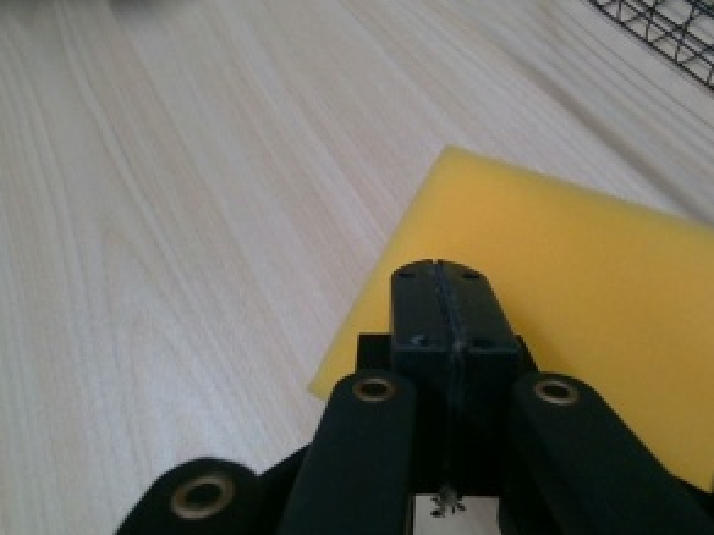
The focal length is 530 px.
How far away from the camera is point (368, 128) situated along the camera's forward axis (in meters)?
0.184

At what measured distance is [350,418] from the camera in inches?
2.58

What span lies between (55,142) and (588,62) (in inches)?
7.98

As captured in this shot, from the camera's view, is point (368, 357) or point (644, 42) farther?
point (644, 42)

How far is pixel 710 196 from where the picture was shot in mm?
145

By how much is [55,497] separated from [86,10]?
8.53 inches

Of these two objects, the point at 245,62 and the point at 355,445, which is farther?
the point at 245,62

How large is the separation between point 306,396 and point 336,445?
0.086 m

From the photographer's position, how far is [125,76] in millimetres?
224

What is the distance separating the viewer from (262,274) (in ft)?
0.543

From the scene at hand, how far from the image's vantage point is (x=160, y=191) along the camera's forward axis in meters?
0.190

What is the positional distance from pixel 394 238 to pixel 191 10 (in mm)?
154

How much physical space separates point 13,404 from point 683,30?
0.246m

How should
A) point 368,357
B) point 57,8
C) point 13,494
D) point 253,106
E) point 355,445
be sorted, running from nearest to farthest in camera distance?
1. point 355,445
2. point 368,357
3. point 13,494
4. point 253,106
5. point 57,8

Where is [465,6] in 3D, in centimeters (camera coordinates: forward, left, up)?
(20.1, -4.2, 10.1)

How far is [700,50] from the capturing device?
0.553 feet

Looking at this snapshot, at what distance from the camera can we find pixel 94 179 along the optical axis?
7.88 inches

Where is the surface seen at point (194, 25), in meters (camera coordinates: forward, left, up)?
(0.231, 0.070, 0.105)

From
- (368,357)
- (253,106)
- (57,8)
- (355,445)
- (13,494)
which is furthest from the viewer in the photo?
(57,8)

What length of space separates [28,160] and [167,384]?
0.398 feet

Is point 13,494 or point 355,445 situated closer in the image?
point 355,445

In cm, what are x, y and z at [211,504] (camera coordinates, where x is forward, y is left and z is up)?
(5.8, 1.6, -2.6)

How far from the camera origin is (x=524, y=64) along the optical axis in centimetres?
18.2
